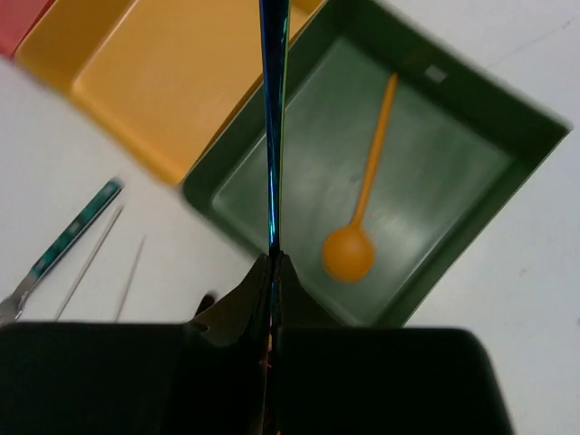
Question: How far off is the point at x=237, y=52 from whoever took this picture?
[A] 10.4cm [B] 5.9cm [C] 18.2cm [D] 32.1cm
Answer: [D]

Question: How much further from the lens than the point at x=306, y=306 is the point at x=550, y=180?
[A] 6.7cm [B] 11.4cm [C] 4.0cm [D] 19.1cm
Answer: [D]

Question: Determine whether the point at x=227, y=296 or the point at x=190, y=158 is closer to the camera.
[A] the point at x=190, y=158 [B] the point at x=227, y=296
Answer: [B]

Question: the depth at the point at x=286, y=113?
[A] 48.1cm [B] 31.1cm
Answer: [B]

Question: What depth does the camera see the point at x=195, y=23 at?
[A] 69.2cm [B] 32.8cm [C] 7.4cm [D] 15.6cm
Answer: [B]

